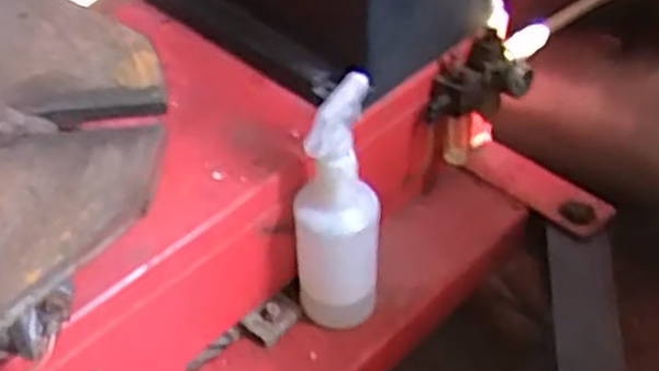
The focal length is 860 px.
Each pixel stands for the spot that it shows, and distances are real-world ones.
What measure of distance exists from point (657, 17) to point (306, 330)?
70.9 cm

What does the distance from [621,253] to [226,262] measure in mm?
794

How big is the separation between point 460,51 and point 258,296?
36.9 centimetres

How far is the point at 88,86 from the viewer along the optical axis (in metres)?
0.688

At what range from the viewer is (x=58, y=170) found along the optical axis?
1.997ft

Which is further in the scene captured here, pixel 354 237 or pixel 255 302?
pixel 255 302

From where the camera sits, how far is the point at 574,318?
1007 mm

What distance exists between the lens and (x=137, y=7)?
1046 mm

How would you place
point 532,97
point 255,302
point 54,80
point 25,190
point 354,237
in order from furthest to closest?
point 532,97
point 255,302
point 354,237
point 54,80
point 25,190

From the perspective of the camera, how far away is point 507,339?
106.0 cm

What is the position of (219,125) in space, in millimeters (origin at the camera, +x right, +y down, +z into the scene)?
(-119, -64, 927)

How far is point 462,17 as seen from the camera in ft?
3.517

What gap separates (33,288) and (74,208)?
67 mm

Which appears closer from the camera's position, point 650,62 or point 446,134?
point 446,134

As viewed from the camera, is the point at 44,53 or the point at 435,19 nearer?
the point at 44,53

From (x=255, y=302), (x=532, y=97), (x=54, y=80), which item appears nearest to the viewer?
(x=54, y=80)

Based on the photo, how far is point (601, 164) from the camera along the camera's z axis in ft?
4.481

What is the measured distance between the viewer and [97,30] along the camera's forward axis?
74.6 cm

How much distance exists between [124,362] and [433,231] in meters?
0.417

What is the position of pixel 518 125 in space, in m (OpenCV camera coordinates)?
(0.305, -0.096, 1.385)

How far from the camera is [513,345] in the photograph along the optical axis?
3.465ft

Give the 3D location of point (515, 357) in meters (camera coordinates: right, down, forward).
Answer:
(0.229, 0.211, 1.052)

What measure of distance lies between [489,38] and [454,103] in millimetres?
98
